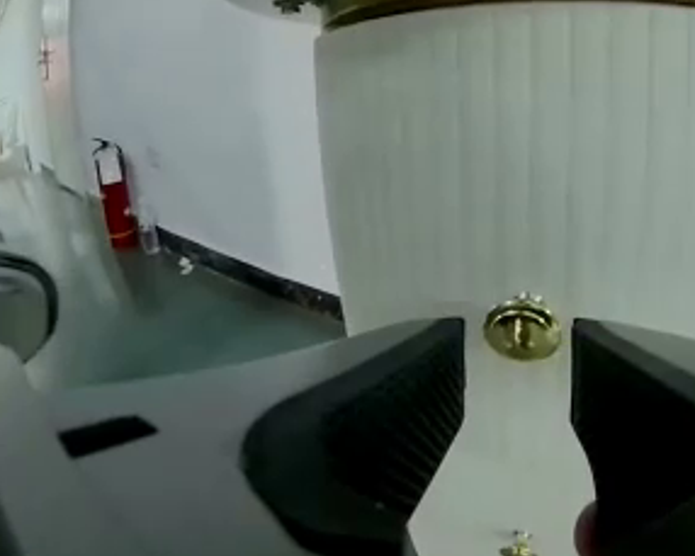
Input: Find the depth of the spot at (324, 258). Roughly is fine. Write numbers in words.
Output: one hundred five centimetres
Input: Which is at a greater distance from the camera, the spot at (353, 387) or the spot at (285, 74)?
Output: the spot at (285, 74)
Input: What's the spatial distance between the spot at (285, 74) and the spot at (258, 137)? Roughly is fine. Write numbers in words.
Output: twenty-one centimetres
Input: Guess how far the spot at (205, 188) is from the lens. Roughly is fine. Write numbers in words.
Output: one hundred thirty centimetres
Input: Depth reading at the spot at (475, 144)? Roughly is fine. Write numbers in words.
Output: eleven centimetres
